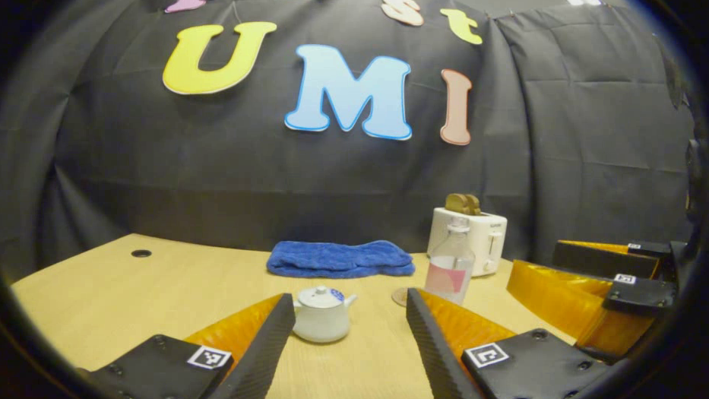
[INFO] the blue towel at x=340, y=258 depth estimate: 59.7 centimeters.
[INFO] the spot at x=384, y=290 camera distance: 49.2 centimeters.
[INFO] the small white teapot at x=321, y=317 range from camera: 28.6 centimeters.
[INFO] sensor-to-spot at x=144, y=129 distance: 50.2 centimeters.
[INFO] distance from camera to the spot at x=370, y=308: 40.9 centimeters.
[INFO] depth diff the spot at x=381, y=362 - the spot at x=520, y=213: -51.5 centimeters.
